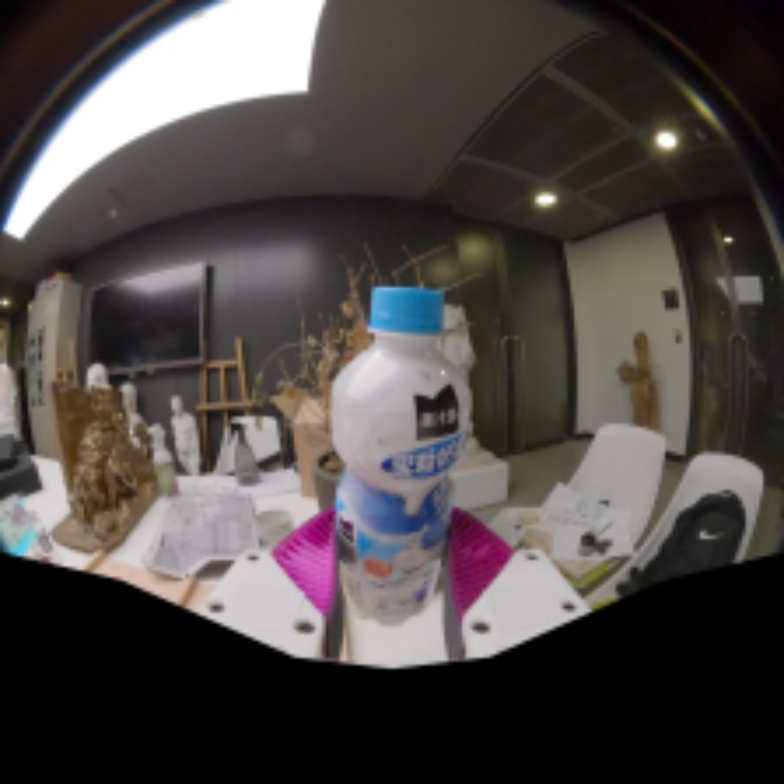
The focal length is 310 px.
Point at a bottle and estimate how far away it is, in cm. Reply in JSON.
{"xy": [400, 411], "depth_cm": 9.3}
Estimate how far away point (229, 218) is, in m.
2.18
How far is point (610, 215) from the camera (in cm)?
228.2
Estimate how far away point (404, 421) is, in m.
0.09
